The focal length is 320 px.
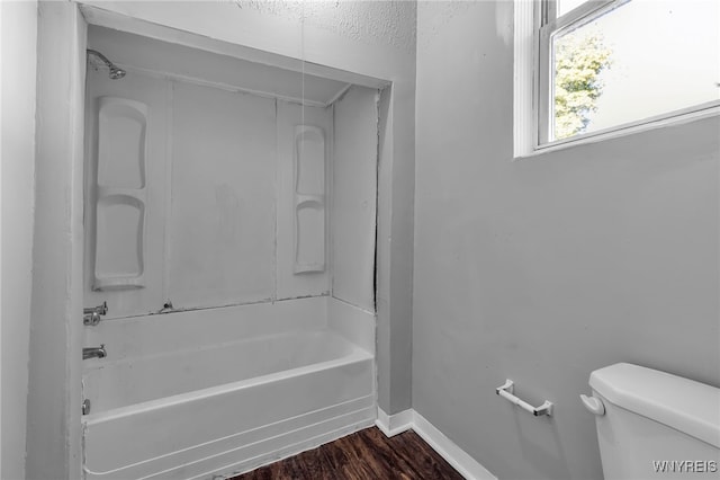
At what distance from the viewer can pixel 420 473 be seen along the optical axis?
147cm

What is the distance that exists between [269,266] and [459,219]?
1498mm

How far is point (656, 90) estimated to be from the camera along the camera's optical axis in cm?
93

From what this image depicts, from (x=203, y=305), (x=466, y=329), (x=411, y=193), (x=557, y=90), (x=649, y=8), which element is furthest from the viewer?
(x=203, y=305)

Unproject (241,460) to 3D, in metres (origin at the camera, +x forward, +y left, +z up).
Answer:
(1.49, 0.56, -1.03)

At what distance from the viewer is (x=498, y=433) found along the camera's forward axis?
4.32 feet

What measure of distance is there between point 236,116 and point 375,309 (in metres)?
1.66

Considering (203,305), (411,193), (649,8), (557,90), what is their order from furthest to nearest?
(203,305) → (411,193) → (557,90) → (649,8)

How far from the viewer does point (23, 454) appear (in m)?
1.07

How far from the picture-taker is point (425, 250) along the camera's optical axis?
175 centimetres

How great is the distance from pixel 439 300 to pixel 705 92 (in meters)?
1.18

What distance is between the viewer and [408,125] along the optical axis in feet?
5.94

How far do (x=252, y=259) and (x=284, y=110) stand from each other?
1.16 metres

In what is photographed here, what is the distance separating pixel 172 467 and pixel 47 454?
0.44 metres

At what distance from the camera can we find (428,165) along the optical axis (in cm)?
173

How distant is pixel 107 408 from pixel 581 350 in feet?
7.53

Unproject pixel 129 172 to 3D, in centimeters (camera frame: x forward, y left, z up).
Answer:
(197, 143, 41)

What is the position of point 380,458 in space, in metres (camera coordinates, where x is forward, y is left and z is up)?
(1.57, -0.10, -1.08)

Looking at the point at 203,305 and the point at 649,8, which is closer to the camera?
the point at 649,8

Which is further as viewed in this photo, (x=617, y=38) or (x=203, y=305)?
(x=203, y=305)

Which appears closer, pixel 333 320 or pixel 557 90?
pixel 557 90

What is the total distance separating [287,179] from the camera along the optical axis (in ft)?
8.07

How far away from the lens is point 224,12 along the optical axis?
4.37 ft
